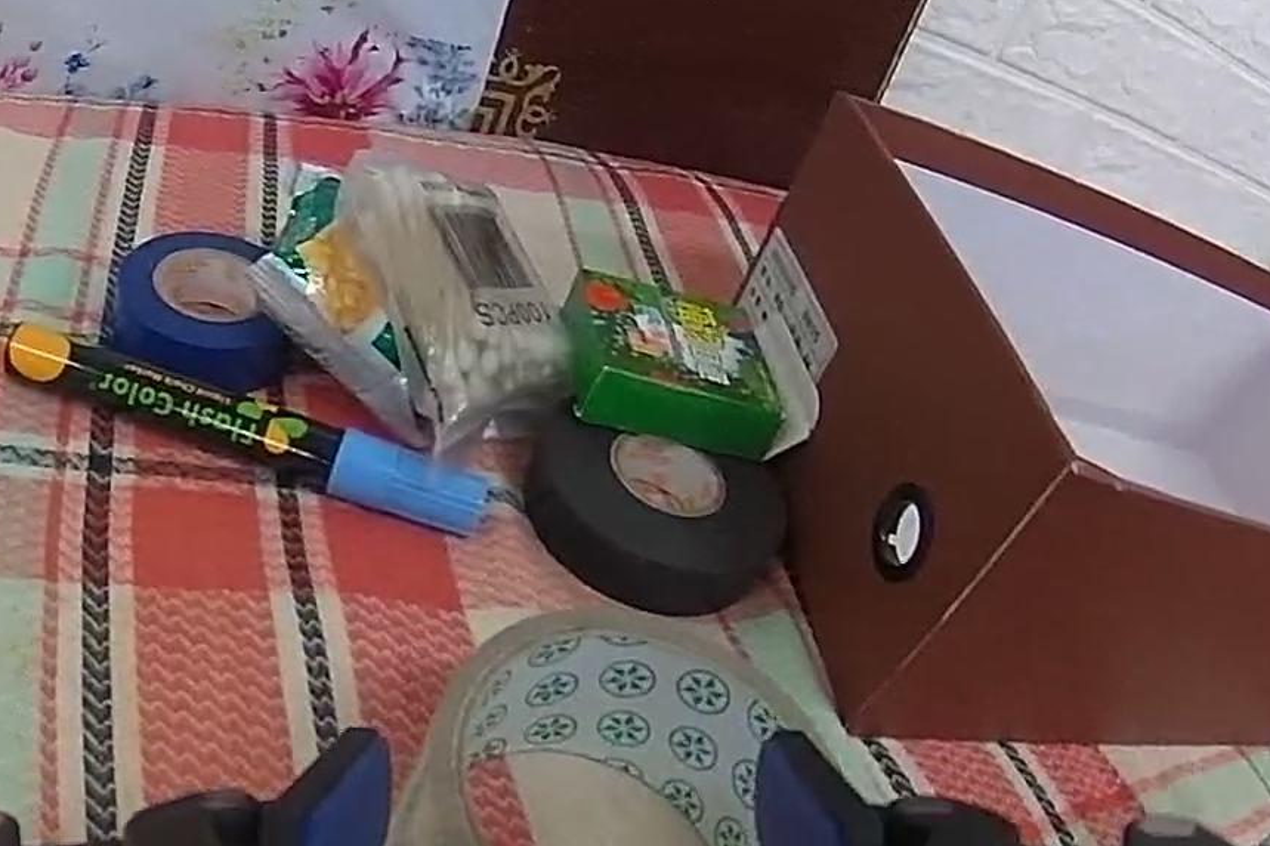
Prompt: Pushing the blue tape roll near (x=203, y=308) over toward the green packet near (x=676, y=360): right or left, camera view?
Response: Right.

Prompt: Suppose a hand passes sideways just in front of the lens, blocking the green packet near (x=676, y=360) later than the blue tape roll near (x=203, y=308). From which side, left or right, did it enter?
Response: Left.

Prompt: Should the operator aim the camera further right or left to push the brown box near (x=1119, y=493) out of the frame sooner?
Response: Left.

